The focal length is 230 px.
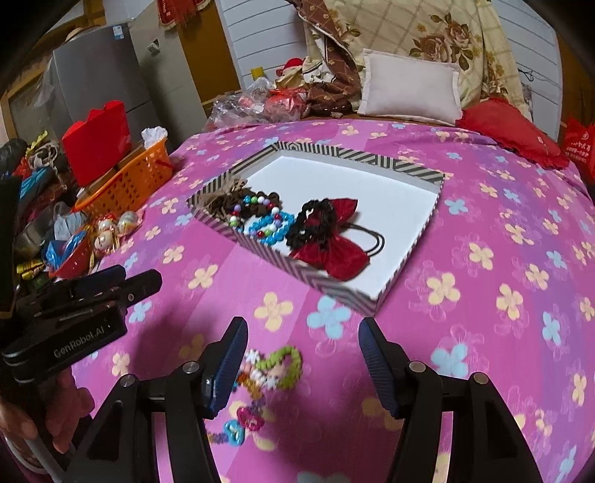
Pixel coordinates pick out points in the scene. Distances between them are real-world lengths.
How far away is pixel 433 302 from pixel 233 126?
891 millimetres

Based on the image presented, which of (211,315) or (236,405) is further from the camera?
(211,315)

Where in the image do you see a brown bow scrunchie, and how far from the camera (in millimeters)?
(219, 203), 297 millimeters

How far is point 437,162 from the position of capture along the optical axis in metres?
0.346

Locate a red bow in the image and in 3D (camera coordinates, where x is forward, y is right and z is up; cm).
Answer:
(327,230), at (23.0, 2.8, 3.4)

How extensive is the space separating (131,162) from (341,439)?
648 mm

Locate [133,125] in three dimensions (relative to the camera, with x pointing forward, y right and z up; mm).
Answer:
(883, -966, 806)

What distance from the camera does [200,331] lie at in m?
0.214

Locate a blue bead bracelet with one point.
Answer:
[270, 227]

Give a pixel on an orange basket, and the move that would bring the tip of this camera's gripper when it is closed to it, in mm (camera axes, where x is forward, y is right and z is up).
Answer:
(130, 182), offset (308, -429, 244)

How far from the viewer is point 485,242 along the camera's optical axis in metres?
0.212

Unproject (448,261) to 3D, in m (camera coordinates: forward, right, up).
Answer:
(0.210, 0.160, 0.004)

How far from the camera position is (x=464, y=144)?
1.280ft

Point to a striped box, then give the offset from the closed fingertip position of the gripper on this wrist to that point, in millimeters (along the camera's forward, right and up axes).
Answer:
(324, 286), offset (72, 20, 17)

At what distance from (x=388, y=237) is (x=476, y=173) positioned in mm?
278

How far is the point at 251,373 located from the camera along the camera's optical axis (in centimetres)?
17.2

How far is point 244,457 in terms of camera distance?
12.8 centimetres

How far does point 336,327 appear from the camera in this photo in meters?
0.192

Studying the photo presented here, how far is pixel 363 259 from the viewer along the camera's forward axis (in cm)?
21.6

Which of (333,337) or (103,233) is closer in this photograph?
(333,337)

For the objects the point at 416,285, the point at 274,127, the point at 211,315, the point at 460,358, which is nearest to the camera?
the point at 460,358

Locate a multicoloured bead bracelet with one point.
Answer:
(253,208)

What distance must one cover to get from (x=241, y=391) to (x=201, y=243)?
0.722ft
